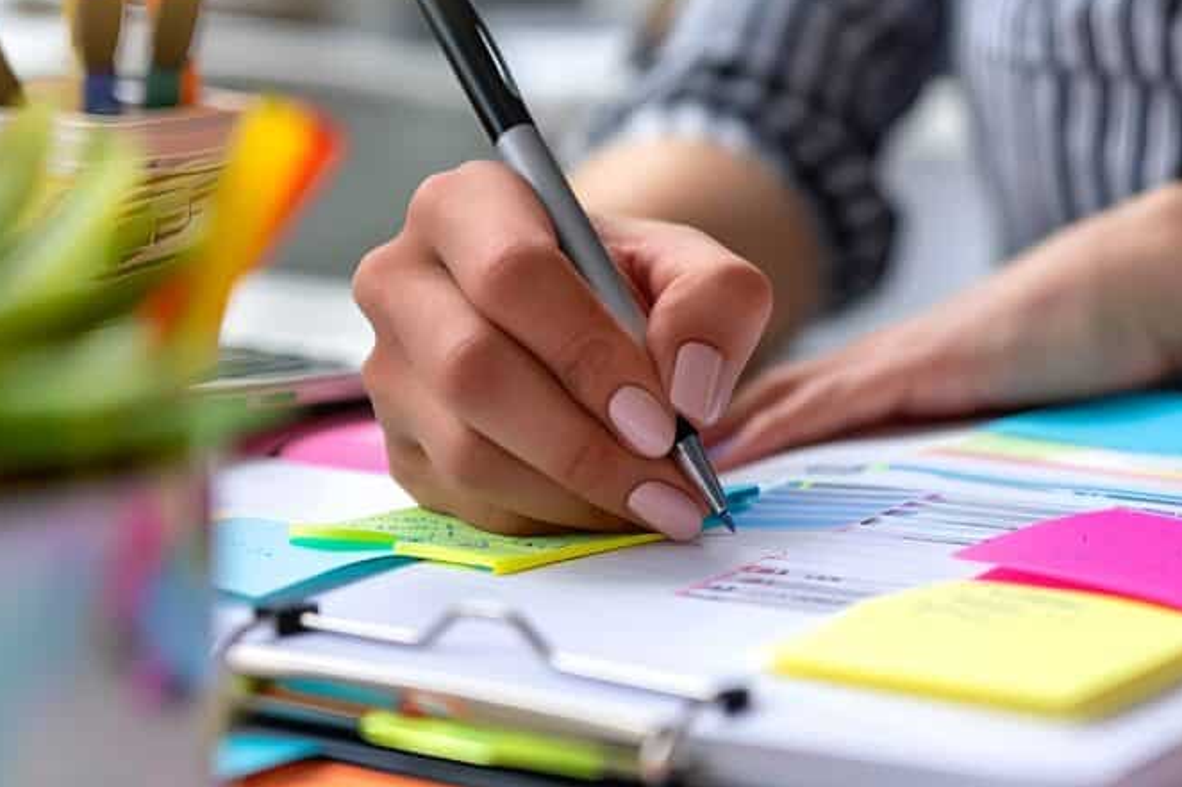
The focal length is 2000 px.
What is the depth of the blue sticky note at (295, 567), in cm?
45.8
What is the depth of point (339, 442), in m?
0.593
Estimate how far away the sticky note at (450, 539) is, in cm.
47.7
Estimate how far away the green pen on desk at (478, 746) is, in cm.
36.3
